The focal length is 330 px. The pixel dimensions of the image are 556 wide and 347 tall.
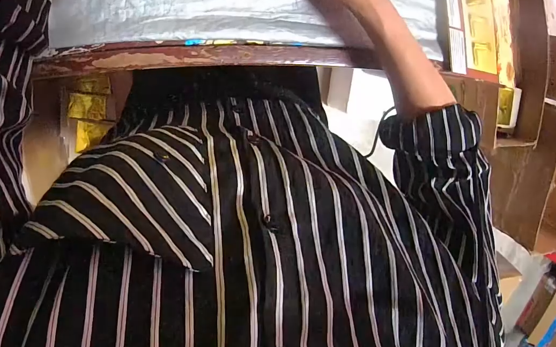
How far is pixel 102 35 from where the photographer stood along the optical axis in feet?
0.940

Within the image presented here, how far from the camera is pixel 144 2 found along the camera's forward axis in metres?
0.291

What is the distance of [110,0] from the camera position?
0.279 m

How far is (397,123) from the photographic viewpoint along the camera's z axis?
1.076 feet

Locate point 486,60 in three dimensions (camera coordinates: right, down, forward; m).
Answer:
(0.313, -0.151, 0.389)

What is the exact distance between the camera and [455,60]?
37.4cm

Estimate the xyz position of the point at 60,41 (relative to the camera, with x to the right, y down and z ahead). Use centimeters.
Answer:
(-22.6, -14.7, 27.9)

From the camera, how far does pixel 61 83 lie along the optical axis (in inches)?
32.66

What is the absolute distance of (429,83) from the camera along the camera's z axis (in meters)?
0.287

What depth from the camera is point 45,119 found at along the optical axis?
0.827 meters

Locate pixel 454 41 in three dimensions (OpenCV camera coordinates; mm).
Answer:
(246, -164, 368)

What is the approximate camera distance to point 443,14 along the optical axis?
362 millimetres
